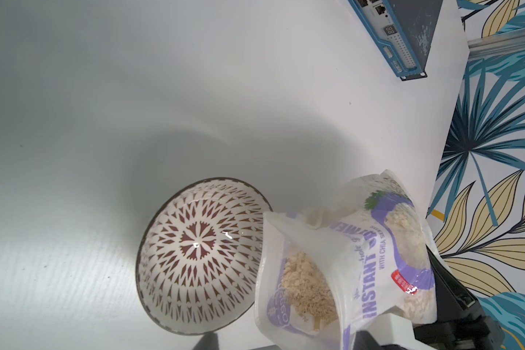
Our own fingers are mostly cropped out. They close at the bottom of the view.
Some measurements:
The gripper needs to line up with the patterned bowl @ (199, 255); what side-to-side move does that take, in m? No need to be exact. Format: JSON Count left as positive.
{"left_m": 0.08}
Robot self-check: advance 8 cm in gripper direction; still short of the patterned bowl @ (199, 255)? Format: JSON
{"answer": true}
